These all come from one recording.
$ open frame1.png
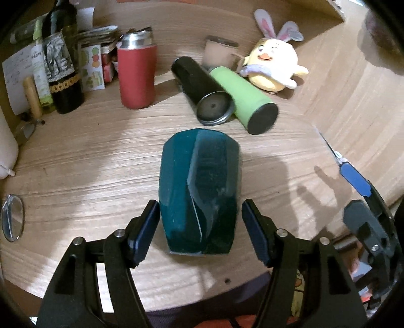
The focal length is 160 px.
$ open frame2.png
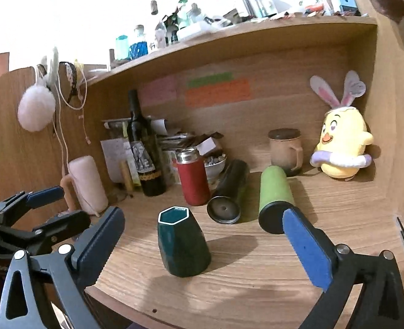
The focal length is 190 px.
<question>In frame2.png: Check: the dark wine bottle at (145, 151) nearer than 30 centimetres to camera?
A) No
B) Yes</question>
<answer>A</answer>
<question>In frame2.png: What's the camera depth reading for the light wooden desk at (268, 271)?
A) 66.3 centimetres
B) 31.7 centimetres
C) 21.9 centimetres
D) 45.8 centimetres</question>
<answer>C</answer>
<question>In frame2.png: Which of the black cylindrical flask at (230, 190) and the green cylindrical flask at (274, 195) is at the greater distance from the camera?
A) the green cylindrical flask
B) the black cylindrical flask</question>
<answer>B</answer>
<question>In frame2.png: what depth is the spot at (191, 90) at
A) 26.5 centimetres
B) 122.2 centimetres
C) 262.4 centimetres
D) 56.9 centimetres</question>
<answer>D</answer>
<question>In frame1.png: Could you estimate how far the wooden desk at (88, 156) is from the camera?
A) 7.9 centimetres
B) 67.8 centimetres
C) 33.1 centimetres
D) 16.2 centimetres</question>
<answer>D</answer>
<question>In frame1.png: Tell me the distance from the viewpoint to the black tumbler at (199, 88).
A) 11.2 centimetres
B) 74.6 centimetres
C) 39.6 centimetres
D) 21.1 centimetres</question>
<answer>D</answer>
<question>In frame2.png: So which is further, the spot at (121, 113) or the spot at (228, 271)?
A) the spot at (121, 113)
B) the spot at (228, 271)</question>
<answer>A</answer>
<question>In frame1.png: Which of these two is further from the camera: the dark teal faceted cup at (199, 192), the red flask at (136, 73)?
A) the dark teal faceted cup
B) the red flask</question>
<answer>B</answer>
